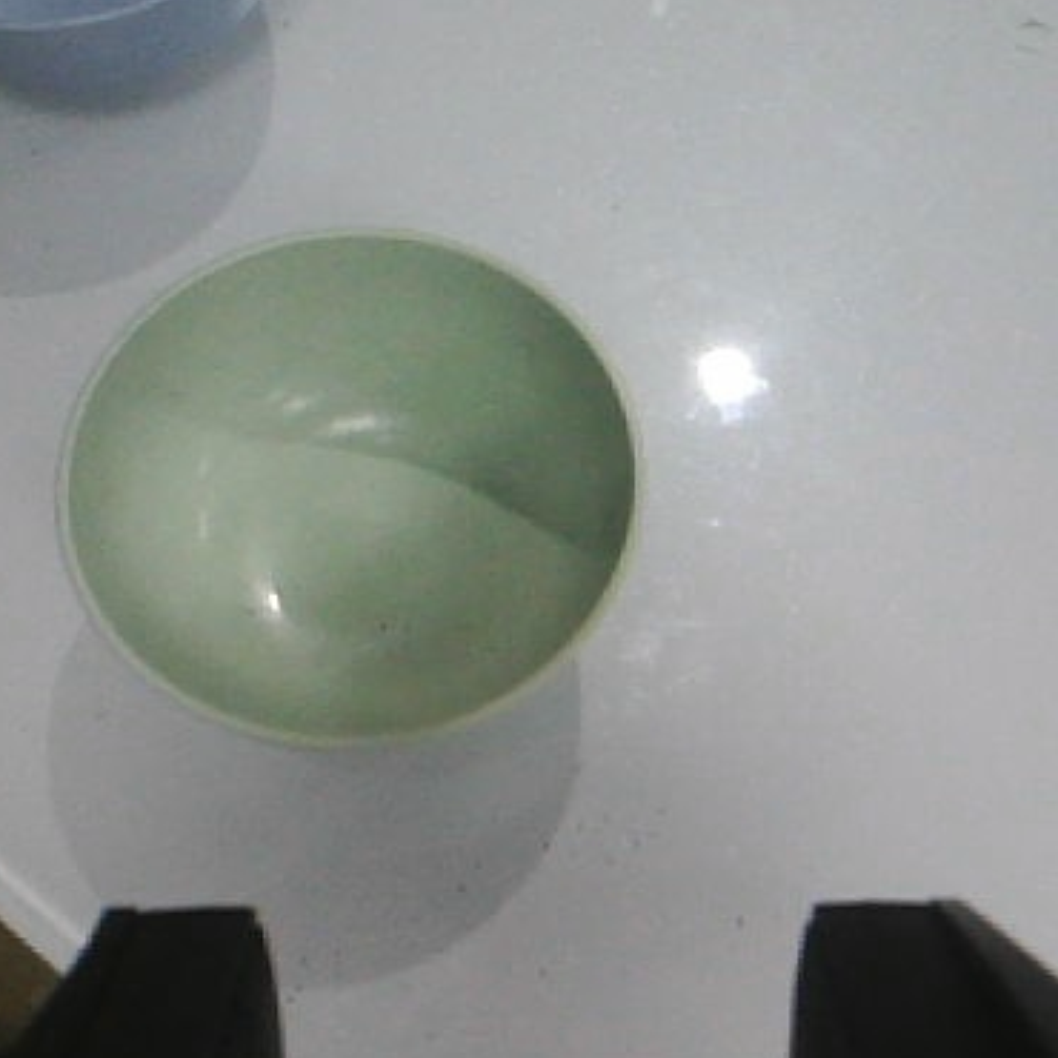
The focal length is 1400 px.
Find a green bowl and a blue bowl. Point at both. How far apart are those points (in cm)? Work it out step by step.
Green bowl: at (350, 476), depth ≈ 37.2 cm
Blue bowl: at (70, 41), depth ≈ 37.5 cm
Offset in the image plane ≈ 13.7 cm
Depth offset = 37.5 − 37.2 = 0.3 cm
Distance = √(offset in the image plane² + depth offset²) = √(13.7² + 0.3²) = 13.7 cm
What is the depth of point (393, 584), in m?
0.366
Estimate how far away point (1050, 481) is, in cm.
39.3
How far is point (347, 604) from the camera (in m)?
0.365
